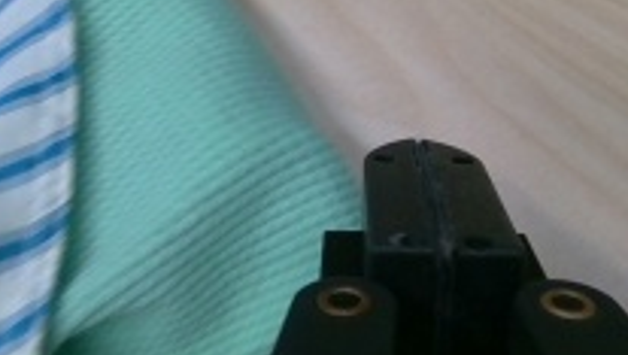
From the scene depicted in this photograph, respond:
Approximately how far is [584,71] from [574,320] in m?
0.099

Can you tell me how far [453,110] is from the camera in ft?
0.493

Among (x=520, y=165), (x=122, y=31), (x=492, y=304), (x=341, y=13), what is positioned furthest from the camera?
(x=341, y=13)

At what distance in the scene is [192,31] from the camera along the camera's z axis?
0.393 feet

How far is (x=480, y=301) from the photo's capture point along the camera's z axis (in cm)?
7.2

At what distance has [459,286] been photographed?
0.072 m

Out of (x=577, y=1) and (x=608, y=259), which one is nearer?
(x=608, y=259)

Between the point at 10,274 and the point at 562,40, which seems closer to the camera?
the point at 10,274

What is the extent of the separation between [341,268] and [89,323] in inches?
1.49

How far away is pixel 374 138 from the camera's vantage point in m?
0.151

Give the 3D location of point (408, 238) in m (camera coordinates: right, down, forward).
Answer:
(0.011, 0.007, 0.075)

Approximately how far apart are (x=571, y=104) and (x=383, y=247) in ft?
0.302

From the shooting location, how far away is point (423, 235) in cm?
7.6

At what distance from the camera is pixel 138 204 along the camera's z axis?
0.319 feet

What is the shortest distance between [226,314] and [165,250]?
0.52 inches

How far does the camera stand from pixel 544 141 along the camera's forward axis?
143 mm

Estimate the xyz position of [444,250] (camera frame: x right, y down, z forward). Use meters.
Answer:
(0.015, 0.008, 0.073)

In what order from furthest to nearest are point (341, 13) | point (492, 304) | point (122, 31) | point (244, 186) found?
point (341, 13) > point (122, 31) > point (244, 186) > point (492, 304)

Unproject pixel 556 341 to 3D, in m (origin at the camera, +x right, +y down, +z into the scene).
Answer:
(0.023, 0.015, 0.062)

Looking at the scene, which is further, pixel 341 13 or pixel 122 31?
pixel 341 13

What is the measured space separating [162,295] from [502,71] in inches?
3.79

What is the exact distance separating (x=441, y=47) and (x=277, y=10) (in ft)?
0.144

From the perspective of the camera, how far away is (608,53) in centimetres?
14.9
